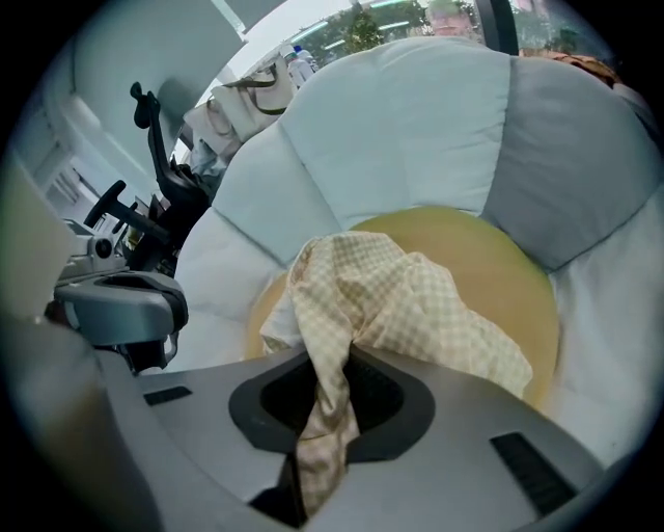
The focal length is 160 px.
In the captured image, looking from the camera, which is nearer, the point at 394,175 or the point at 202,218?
the point at 394,175

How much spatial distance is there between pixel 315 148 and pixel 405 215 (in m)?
0.208

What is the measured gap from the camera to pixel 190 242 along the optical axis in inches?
10.35

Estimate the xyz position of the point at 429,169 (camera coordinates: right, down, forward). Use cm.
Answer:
(14.3, -14.9, 19.4)

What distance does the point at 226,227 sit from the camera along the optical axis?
286mm

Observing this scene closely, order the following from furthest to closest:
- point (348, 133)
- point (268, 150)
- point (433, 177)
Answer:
point (268, 150) → point (348, 133) → point (433, 177)

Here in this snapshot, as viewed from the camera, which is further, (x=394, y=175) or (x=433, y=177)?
(x=394, y=175)

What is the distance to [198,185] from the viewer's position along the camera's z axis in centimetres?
59.1

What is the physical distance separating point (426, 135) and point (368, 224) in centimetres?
16.8

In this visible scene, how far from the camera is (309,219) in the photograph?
277mm

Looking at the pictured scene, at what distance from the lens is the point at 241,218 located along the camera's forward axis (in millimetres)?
287

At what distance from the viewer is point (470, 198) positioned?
181 millimetres

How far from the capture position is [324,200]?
0.943ft

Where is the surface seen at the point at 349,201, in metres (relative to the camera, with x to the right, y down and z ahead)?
(0.025, -0.120, 0.267)

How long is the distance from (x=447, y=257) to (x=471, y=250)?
34 mm

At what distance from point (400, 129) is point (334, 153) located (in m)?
0.118

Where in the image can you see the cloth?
(394, 292)

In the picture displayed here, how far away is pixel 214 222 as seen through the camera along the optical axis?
0.938 feet
